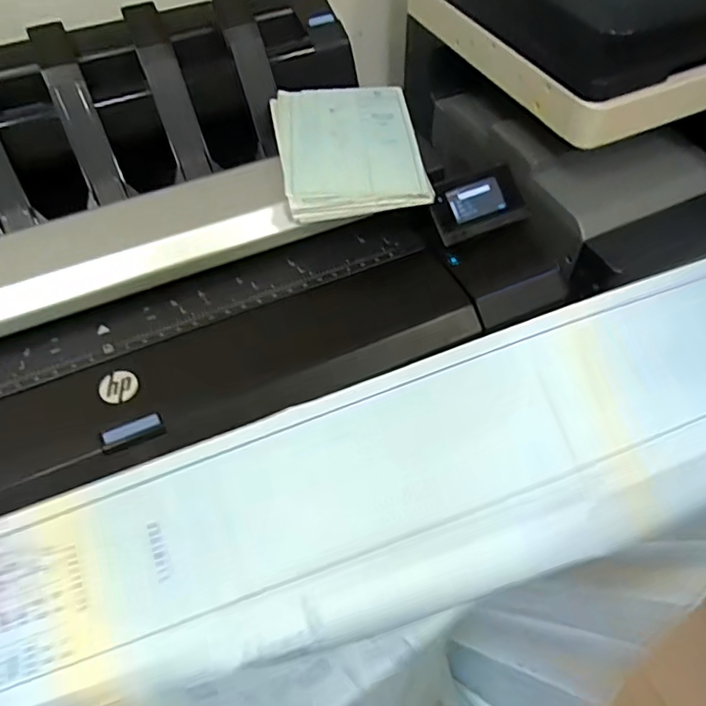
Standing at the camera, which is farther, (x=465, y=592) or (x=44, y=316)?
(x=44, y=316)

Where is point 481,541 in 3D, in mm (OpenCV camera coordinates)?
(68, 100, 303)

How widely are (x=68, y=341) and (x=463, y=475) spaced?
27.81 inches

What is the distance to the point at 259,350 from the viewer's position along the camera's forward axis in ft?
2.610

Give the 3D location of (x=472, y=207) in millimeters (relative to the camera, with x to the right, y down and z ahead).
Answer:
(196, -237, 930)

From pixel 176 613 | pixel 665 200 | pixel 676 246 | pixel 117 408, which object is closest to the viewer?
pixel 176 613

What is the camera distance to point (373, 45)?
1455mm

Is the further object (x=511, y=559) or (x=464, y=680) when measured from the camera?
(x=464, y=680)

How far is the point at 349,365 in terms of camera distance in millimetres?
797

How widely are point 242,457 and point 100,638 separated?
0.116 m

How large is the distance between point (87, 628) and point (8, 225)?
87.1 centimetres

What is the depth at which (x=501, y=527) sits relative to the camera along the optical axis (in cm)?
30.3

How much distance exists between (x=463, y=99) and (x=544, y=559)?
3.916ft

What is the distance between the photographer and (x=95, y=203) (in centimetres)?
100.3

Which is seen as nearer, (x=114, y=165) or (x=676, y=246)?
(x=114, y=165)

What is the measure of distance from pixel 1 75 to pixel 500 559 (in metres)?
1.075

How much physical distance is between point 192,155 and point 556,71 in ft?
2.134

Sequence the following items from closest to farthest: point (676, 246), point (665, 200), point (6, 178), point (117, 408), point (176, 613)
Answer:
point (176, 613)
point (117, 408)
point (6, 178)
point (665, 200)
point (676, 246)

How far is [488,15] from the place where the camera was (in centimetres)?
109.3

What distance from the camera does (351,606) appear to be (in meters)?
0.294

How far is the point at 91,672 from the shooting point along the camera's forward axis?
29.6 cm

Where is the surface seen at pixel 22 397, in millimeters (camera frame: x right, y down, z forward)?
(-448, 60, 773)

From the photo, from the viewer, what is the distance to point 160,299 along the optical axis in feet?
2.856
